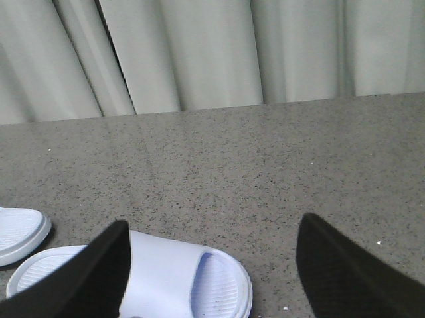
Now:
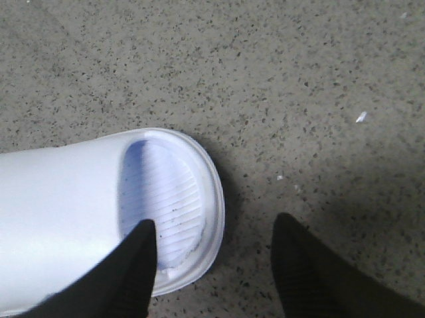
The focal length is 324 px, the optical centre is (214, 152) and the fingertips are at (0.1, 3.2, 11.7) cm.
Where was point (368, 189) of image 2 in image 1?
out of view
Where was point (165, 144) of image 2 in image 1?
[223, 260]
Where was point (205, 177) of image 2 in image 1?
[244, 286]
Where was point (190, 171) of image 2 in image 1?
[235, 280]
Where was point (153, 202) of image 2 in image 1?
[204, 293]
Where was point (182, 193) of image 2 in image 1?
[225, 292]
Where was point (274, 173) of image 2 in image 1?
[282, 305]
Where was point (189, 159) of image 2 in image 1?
[236, 273]
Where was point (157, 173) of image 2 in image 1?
[212, 277]
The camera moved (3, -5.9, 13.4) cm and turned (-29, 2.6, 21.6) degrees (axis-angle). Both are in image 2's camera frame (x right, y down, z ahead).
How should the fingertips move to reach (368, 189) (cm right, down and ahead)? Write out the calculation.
Same point in image 1: out of view, so can't triangulate
Estimated depth ≈ 16.2 cm
Right of the camera = (x - centre x) · depth / focal length = (368 - 214) · 16.2 / 324 = 7.7 cm
Down from the camera = (y - centre y) · depth / focal length = (189 - 152) · 16.2 / 324 = 1.8 cm
Offset = (right, down, depth) - fingertips = (7.7, 1.8, 16.2) - (0.1, 3.2, 11.7) = (7.6, -1.4, 4.5) cm
Between the fingers? no
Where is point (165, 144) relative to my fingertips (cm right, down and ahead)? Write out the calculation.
Same point in image 1: (223, 260)
Lens distortion: small
With the camera's turn undone = (223, 260) rotated by (29, -2.6, -21.6) degrees = (216, 88)
Shift in y = 88 - 144 = -56 px
Pixels from centre = 88 - 152 = -64 px
Depth = (focal length · move down - pixels from centre · move ahead) / shift = (324 · (-5.9) - (-64) · 13.4) / (-56) = (-1911.6 - (-857.6)) / (-56) = -1054 / (-56) = 18.8 cm
Right of the camera = (x - centre x) · depth / focal length = (165 - 214) · 18.8 / 324 = -2.8 cm
Down from the camera = (y - centre y) · depth / focal length = (144 - 152) · 18.8 / 324 = -0.5 cm
Offset = (right, down, depth) - fingertips = (-2.8, -0.5, 18.8) - (0.1, 3.2, 11.7) = (-2.9, -3.7, 7.1) cm
Between the fingers? no
